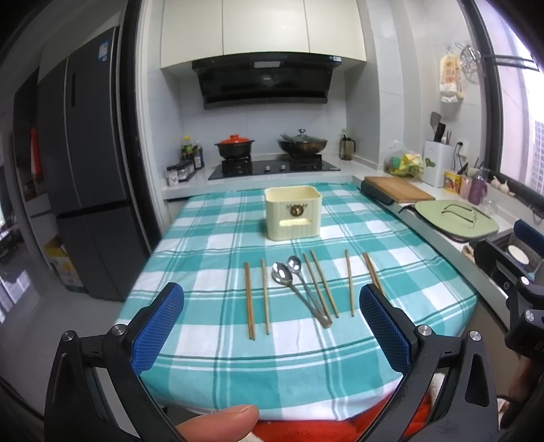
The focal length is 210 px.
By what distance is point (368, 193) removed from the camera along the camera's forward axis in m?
0.883

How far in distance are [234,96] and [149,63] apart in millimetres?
643

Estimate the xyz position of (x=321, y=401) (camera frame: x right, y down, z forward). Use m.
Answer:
(0.074, 0.255, 0.217)

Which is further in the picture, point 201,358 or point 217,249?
point 217,249

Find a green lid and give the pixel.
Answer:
(455, 221)

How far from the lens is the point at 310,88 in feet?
3.963

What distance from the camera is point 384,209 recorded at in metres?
0.789

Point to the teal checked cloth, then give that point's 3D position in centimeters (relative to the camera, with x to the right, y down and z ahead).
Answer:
(210, 248), at (-17.6, 6.8, 60.5)

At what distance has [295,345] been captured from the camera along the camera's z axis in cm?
31.2

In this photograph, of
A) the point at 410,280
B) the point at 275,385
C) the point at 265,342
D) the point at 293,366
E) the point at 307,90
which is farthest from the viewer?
the point at 307,90

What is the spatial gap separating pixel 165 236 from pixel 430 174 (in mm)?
1311

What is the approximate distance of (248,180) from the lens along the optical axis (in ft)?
3.416

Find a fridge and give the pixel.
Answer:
(85, 177)

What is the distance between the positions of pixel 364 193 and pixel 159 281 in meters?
0.941

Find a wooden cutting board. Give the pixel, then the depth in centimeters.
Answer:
[395, 188], 77.7 centimeters

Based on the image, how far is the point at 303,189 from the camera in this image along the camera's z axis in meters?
0.681

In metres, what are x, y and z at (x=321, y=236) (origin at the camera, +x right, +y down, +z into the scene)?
(0.158, 0.035, 0.634)

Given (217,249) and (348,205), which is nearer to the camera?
(217,249)

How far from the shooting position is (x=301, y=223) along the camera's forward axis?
0.607 m

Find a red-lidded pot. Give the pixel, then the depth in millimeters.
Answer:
[234, 146], 1167 millimeters

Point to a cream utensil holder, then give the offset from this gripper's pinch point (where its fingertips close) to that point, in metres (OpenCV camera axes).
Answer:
(293,211), offset (0.066, -0.072, 0.454)

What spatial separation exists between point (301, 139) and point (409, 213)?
792 mm

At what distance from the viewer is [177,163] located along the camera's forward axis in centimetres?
124.3
